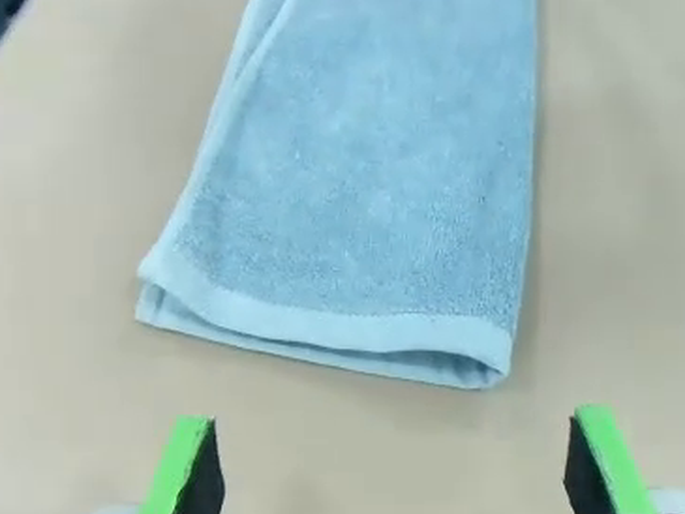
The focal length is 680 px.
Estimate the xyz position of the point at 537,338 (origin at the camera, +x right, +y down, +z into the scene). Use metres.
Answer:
(0.089, 0.038, 0.300)

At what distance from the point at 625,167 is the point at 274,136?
193 millimetres

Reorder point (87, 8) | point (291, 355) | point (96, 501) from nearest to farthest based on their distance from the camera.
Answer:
point (96, 501) → point (291, 355) → point (87, 8)

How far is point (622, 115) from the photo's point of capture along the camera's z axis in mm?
374

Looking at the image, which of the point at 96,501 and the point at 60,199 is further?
the point at 60,199

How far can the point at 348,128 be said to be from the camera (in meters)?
0.35

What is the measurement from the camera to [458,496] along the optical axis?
263mm

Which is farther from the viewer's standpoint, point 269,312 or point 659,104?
point 659,104

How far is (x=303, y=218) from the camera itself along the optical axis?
32.6 cm

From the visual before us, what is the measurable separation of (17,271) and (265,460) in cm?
15.2

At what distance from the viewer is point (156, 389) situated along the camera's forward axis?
0.28m

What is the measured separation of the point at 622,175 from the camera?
351mm

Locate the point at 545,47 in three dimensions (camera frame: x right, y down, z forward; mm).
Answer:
(126, -131, 400)

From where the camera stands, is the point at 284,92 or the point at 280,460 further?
the point at 284,92

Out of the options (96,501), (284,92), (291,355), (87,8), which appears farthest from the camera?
(87,8)

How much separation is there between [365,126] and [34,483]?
239 mm

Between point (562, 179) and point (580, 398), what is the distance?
12.2 cm

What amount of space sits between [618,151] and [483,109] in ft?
0.27

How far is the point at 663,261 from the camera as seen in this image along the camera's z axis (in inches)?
12.75

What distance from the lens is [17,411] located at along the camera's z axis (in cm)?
27.1

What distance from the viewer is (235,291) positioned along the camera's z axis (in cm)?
30.4

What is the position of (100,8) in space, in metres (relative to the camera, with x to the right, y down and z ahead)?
(-0.159, -0.159, 0.403)

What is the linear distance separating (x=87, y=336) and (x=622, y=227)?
0.880 ft
